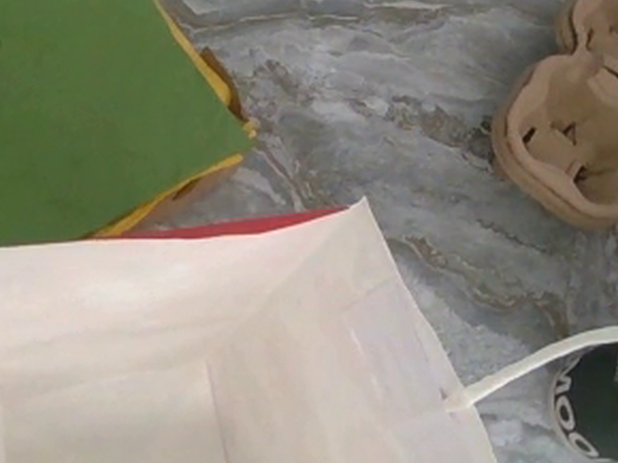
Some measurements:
Taking 20 cm as the threshold, is the point at (342, 77) beyond it from the camera? -> yep
Depth to the point at (56, 84), please. Measure in cm. A rough figure will do. Tell me briefly. -> About 44 cm from the camera.
Distance from the point at (565, 457) to the point at (527, 171), in cm? A rough figure will do. Tell me briefly. -> roughly 18 cm
the point at (499, 295) or the point at (454, 438) nearer to camera
Tell me briefly. -> The point at (454, 438), by the look of it.
What's the camera's distance to the point at (527, 171), in cm? A rough figure will do. Answer in a sentence. -> It's roughly 52 cm from the lens.
